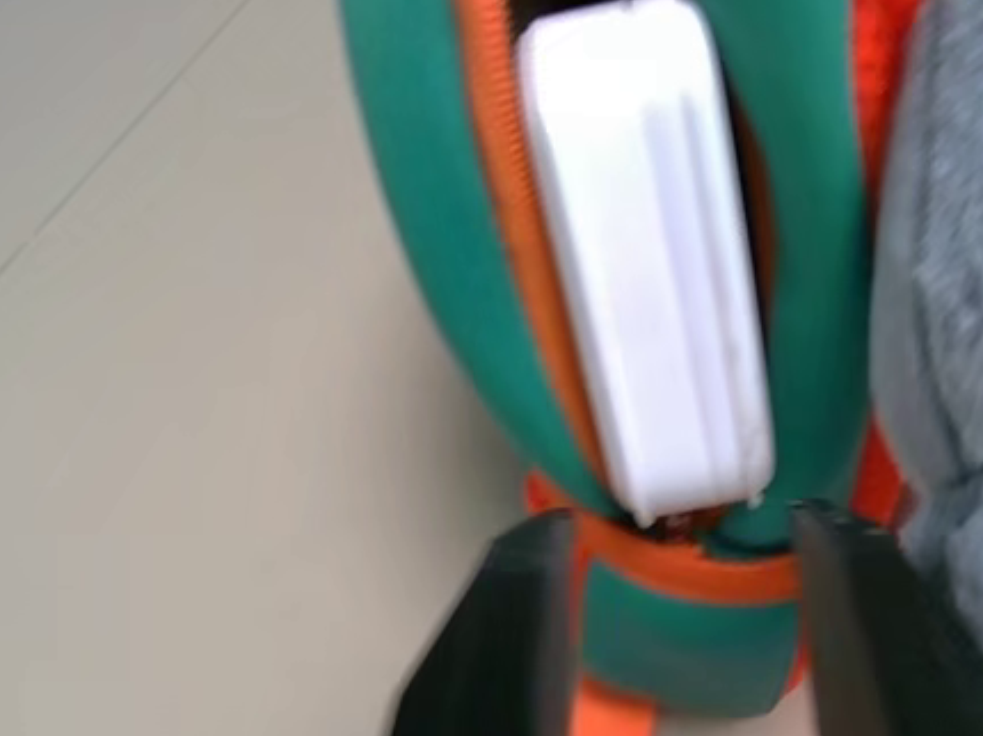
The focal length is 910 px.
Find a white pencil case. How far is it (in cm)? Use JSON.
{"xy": [627, 122], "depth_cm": 13.3}
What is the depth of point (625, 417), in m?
0.155
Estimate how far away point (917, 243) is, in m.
0.121
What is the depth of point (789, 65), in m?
0.130
